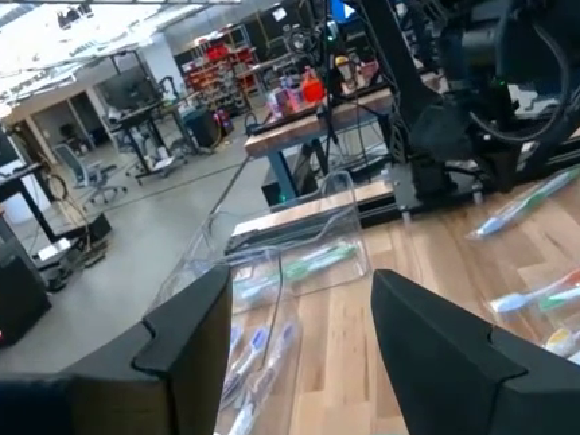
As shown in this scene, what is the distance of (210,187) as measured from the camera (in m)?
4.795

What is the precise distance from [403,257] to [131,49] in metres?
6.020

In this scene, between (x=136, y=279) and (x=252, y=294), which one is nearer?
(x=252, y=294)

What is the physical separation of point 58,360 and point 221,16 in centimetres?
484.2

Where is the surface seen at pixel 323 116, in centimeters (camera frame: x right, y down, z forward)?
(12.6, -39.0, 169.9)

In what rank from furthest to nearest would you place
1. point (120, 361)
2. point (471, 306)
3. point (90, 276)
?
point (90, 276) > point (471, 306) > point (120, 361)

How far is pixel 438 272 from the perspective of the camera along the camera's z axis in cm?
55.3

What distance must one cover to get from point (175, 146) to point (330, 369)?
20.222ft

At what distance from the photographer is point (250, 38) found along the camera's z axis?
591.1 centimetres

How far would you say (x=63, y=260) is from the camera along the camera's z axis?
3929mm

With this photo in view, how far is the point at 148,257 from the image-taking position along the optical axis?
3.687 metres

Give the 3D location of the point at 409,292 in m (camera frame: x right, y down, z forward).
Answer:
(0.024, 0.016, 0.091)

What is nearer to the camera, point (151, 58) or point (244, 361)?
point (244, 361)

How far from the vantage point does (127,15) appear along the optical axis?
5.502m

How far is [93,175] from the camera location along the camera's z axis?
5.767 m

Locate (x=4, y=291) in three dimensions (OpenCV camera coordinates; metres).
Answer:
(-2.137, 0.554, 3.114)

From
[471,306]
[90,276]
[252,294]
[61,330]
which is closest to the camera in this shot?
[471,306]

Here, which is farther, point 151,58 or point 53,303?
point 151,58

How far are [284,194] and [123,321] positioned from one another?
161.3cm

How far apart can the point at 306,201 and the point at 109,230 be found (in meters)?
4.296

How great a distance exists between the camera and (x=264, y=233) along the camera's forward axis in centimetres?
81.6

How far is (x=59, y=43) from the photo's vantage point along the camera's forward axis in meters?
5.232

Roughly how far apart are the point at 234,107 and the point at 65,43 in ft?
7.534
